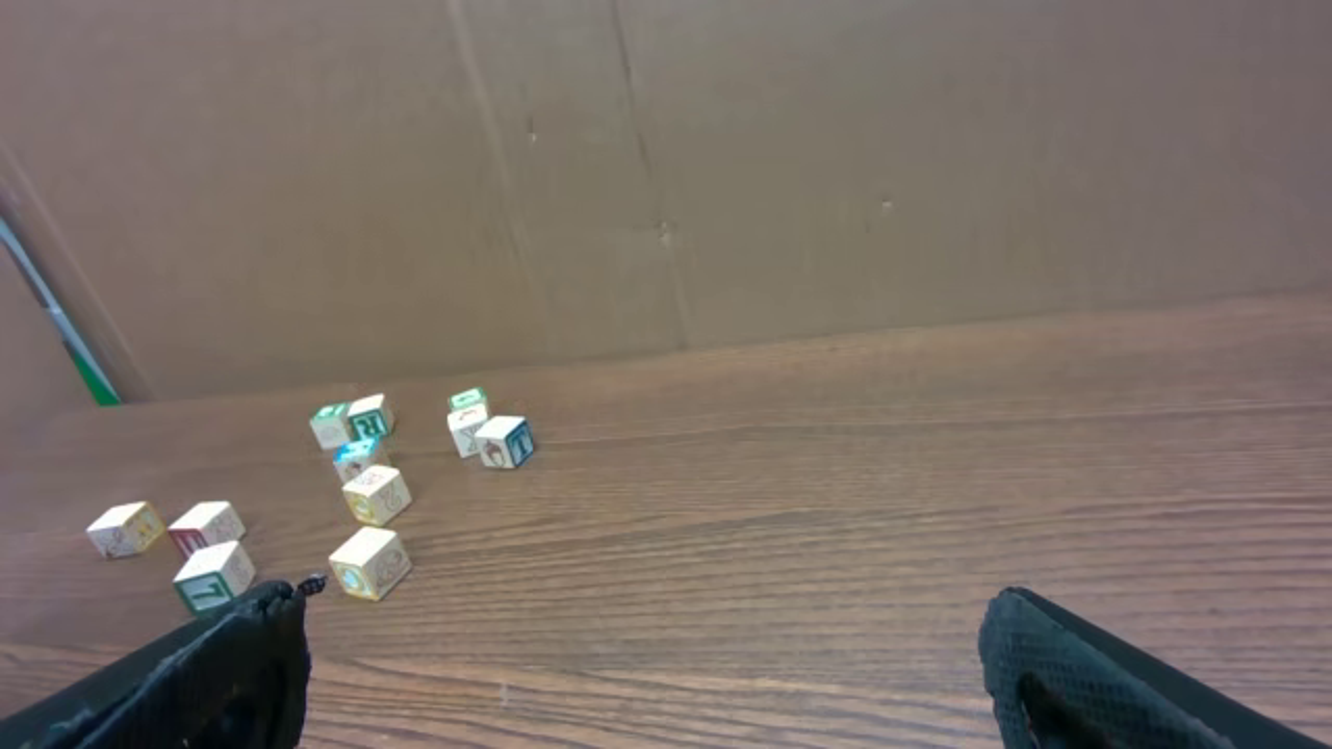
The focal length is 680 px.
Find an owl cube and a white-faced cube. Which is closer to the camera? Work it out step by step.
Owl cube: at (367, 562), depth ≈ 39.8 cm
White-faced cube: at (506, 446), depth ≈ 50.8 cm
Depths: 39.8 < 50.8
Answer: owl cube
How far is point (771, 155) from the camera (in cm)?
55.7
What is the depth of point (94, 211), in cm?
81.2
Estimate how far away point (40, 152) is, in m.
0.80
